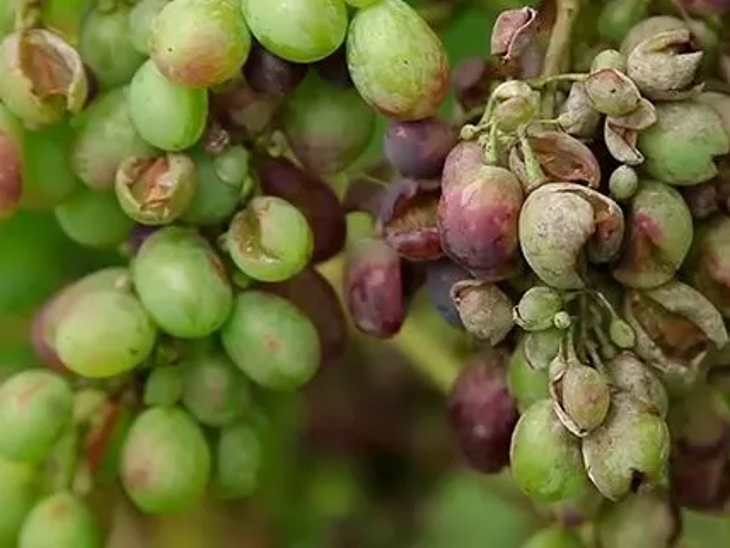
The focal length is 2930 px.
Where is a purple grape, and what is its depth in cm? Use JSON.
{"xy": [483, 412], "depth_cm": 44.0}
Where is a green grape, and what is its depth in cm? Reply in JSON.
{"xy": [181, 284], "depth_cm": 42.6}
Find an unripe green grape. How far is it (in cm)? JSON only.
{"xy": [396, 60], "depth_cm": 40.5}
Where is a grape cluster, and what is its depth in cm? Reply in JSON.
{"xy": [602, 226], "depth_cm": 39.0}
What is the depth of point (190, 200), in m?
0.427
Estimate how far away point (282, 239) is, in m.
0.424
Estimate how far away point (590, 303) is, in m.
0.403
